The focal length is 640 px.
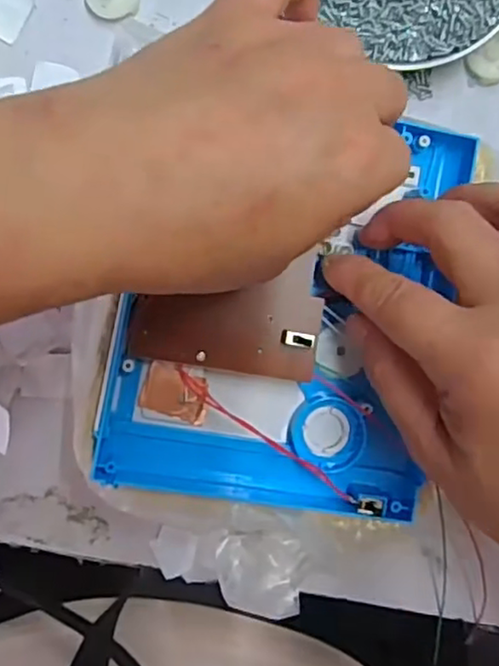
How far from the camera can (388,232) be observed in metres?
0.242

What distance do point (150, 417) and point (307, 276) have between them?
87 millimetres

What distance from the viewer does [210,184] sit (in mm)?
161

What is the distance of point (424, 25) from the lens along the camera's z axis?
266 millimetres

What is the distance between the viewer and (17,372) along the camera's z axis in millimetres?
288

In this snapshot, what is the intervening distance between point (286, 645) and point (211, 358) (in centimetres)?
18.1

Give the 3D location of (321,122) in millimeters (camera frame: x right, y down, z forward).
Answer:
(20, -57, 167)

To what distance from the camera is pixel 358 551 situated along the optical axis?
0.312m

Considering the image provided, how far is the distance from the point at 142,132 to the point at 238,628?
27.8 centimetres

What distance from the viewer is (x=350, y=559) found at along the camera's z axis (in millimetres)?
312

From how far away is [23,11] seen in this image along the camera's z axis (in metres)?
0.268

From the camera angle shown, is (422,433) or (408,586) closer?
(422,433)

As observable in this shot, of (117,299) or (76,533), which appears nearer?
(117,299)

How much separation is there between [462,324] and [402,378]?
0.038 meters

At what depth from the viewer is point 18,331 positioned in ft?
0.912

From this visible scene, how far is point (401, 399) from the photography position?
0.746 ft

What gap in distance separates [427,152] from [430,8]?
66 mm

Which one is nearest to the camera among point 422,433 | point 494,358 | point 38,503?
point 494,358

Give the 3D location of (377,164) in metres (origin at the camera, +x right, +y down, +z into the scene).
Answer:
(0.037, -0.049, 0.181)

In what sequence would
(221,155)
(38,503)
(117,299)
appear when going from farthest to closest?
(38,503) → (117,299) → (221,155)

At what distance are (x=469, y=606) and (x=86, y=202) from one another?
27.8cm

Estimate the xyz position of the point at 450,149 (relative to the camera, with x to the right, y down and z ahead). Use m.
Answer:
(0.085, -0.078, 0.261)
